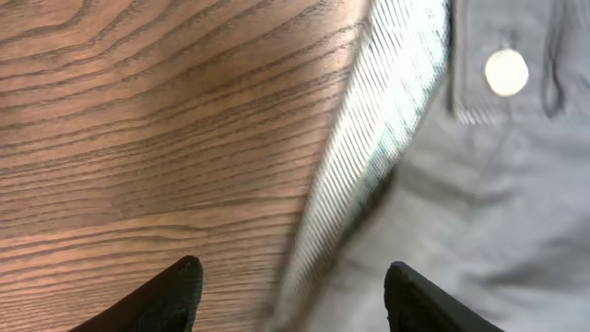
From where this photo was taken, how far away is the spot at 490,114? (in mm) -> approximately 140mm
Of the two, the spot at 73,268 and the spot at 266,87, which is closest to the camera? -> the spot at 266,87
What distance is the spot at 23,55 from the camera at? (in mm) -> approximately 136mm
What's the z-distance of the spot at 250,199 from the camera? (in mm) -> approximately 157mm
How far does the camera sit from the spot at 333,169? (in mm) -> approximately 150mm
